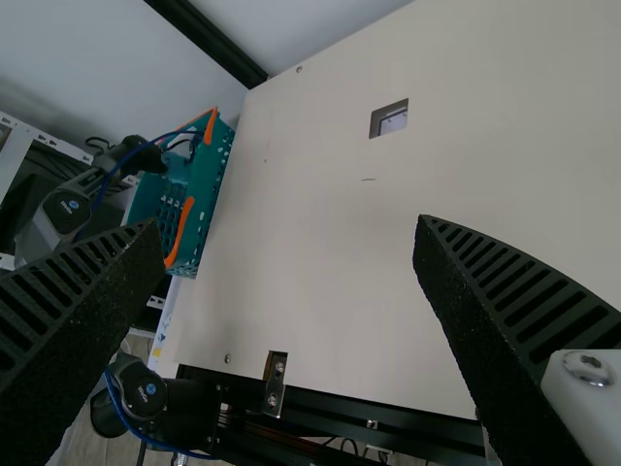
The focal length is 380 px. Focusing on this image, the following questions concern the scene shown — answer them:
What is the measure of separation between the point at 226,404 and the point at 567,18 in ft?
2.19

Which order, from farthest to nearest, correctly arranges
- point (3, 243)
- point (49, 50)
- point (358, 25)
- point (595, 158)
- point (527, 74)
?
point (3, 243)
point (49, 50)
point (358, 25)
point (527, 74)
point (595, 158)

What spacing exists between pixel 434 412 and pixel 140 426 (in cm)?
36.6

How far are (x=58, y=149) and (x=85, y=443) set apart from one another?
6.342ft

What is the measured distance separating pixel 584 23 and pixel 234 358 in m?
0.62

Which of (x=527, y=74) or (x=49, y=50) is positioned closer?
(x=527, y=74)

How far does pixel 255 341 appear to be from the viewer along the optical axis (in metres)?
0.57

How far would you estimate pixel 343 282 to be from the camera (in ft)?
1.65

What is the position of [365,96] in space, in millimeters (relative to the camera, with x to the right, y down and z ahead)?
(87, -218, 609)

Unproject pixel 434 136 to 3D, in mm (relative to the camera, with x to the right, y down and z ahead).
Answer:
(160, -125, 493)

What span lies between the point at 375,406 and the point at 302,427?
0.375ft

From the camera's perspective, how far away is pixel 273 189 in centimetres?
67.9

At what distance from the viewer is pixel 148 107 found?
1.09 meters

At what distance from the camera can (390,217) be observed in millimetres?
491

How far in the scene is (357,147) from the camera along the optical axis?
57.8cm

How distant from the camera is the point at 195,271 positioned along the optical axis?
80.5 centimetres

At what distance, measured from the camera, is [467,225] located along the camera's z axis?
42.0 centimetres

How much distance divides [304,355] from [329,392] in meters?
0.06

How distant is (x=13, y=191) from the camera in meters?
1.24

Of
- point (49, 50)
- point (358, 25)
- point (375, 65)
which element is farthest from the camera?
point (49, 50)

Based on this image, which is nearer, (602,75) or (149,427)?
(602,75)

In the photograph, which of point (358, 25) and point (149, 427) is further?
point (358, 25)

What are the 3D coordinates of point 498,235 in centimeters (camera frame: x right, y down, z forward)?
(19.5, 0.3, 39.5)
